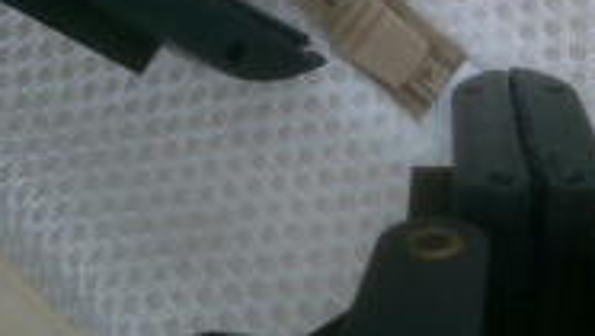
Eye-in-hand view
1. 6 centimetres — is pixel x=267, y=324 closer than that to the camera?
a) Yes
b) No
b) No
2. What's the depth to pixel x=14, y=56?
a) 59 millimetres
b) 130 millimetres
b) 130 millimetres
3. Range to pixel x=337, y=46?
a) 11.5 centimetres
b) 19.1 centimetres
a) 11.5 centimetres
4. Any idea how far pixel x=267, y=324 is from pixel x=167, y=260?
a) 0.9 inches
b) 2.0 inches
a) 0.9 inches
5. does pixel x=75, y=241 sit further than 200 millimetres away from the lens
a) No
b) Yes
a) No
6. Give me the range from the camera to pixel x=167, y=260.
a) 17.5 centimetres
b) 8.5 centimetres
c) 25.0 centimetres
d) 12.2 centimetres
d) 12.2 centimetres
